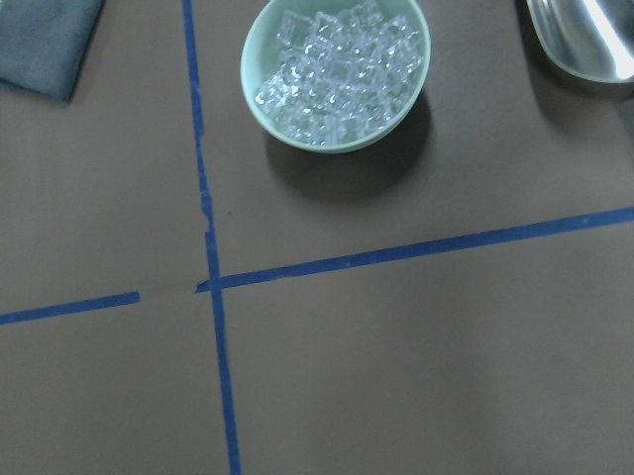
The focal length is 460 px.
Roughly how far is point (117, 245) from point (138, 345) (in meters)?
0.091

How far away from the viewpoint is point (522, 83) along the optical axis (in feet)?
1.123

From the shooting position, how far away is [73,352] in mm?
406

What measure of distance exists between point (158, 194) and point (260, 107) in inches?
5.28

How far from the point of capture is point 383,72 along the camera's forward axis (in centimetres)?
33.2

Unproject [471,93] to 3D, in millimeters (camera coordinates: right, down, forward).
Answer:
(117, -109, 350)

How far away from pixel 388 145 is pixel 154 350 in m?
0.258

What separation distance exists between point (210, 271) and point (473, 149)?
0.231 m

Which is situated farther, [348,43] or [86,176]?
[86,176]

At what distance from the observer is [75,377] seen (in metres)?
0.402

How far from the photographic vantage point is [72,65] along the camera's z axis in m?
0.434

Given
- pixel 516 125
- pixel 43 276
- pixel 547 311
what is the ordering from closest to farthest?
pixel 547 311
pixel 516 125
pixel 43 276

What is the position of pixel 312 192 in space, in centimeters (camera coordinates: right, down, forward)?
(-0.5, -3.5, 37.1)

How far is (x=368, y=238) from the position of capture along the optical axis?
35.5cm

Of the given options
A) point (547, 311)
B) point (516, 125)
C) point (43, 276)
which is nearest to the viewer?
point (547, 311)

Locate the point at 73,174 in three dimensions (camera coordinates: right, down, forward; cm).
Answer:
(-23.0, -5.8, 43.0)

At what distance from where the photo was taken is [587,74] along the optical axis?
11.82 inches

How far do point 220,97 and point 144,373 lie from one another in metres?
0.246

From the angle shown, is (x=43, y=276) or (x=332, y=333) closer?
(x=332, y=333)

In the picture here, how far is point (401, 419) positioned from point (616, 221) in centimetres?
20.5

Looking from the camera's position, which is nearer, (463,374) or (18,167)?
(463,374)

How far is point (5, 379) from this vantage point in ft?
1.377

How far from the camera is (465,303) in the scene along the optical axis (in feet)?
1.092
